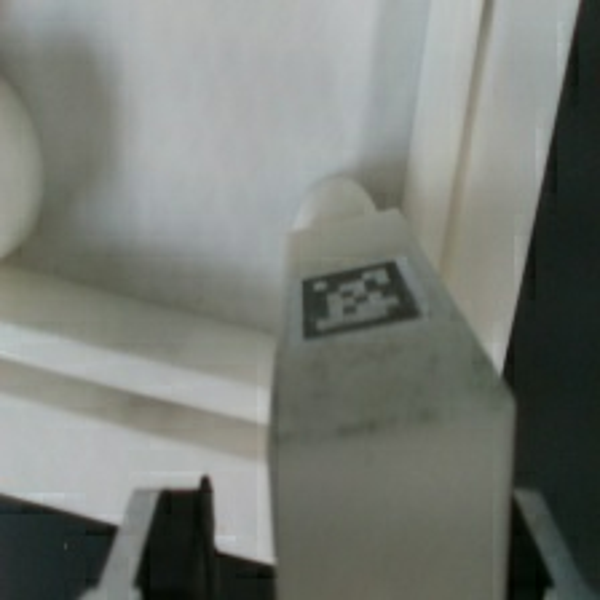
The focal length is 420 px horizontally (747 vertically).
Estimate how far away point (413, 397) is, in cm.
5.9
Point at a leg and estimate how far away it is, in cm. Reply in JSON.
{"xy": [376, 376], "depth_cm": 6.4}
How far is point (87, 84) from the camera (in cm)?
13.6
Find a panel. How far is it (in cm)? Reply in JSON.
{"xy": [188, 162], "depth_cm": 14.1}
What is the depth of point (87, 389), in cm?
13.0
